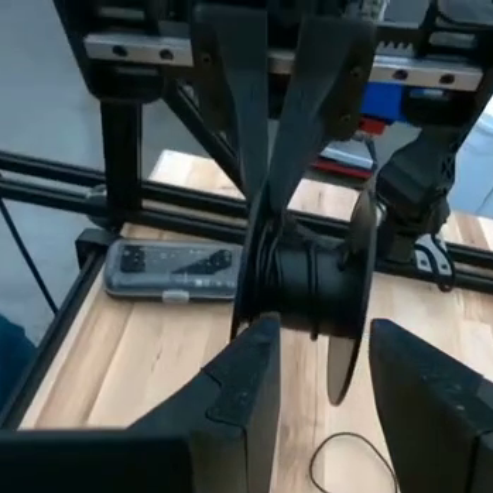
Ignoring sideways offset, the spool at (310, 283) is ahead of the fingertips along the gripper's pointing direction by 3 cm.
